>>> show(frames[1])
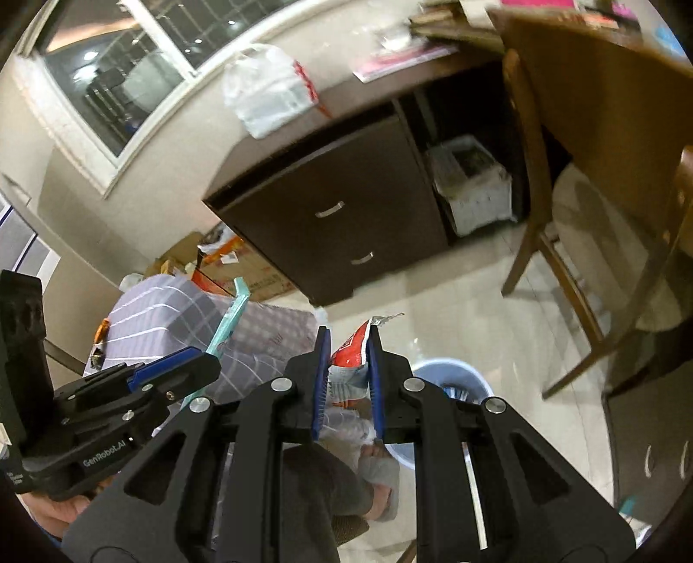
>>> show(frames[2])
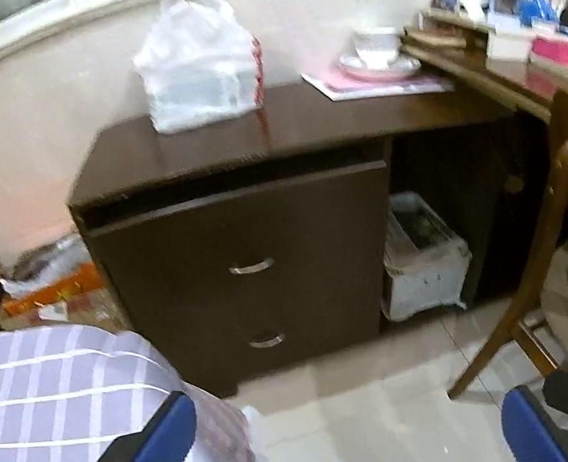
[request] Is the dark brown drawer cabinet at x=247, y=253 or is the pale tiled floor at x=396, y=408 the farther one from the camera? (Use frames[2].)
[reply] Of the pair the dark brown drawer cabinet at x=247, y=253 and the pale tiled floor at x=396, y=408, the one farther out is the pale tiled floor.
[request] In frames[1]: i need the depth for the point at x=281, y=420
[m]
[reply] The estimated depth of the point at x=281, y=420 from the camera is 0.063 m.
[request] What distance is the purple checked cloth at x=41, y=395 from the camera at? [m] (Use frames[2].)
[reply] The camera depth at the purple checked cloth at x=41, y=395 is 0.244 m.
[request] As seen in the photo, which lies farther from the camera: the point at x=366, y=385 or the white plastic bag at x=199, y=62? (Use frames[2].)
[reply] Comparing how far the point at x=366, y=385 and the white plastic bag at x=199, y=62 are from the camera, the farther is the point at x=366, y=385.
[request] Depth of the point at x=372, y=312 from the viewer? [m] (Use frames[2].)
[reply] Measured from the camera, the point at x=372, y=312 is 0.953 m away.
